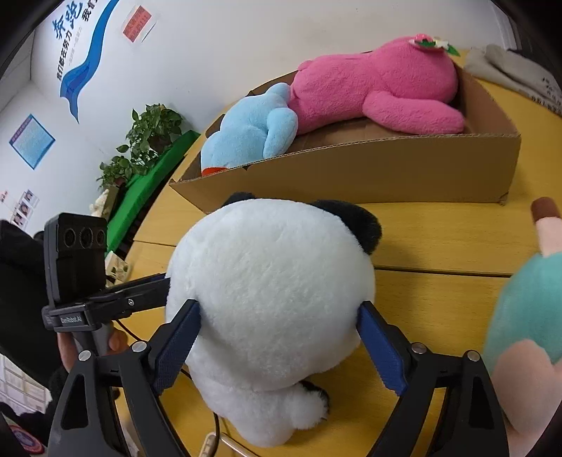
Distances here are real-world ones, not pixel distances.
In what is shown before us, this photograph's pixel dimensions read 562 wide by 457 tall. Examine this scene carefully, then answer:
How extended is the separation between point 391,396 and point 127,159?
1.556 metres

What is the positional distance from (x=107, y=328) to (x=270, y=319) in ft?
0.594

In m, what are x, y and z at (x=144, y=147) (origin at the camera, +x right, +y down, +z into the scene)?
(-0.715, -0.518, 0.923)

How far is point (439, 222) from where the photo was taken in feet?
0.524

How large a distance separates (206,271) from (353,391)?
141mm

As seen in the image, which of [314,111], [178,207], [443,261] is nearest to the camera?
[443,261]

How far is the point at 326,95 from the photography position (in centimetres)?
25.4

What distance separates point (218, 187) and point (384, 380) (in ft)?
0.910

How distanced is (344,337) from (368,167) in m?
0.140

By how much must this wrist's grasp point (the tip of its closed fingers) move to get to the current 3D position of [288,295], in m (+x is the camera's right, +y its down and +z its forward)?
(0.004, -0.012, -0.029)

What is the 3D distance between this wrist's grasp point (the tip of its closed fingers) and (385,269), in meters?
0.105

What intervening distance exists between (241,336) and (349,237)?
0.077 meters

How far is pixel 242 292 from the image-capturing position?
102mm

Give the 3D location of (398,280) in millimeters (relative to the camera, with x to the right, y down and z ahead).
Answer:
(102, 31, 161)

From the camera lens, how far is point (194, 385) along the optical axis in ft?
0.688

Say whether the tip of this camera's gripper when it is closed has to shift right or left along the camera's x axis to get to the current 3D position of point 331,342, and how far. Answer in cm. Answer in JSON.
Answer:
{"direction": "right", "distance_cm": 2.7}

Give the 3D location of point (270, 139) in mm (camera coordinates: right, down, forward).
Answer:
(-9, -129, 248)

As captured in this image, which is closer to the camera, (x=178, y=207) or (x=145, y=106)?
(x=178, y=207)

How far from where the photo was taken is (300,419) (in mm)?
102

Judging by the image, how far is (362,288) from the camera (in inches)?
4.18

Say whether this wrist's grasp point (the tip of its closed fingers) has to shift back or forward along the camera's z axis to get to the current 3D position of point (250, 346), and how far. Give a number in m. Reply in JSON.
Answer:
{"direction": "back", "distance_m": 0.030}

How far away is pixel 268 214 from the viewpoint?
4.44 inches

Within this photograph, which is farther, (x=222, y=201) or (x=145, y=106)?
(x=145, y=106)

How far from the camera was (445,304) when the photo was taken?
12.7 centimetres

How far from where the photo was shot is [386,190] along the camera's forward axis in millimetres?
185

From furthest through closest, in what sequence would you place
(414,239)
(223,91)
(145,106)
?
(145,106)
(223,91)
(414,239)

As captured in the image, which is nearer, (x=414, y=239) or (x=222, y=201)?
(x=414, y=239)
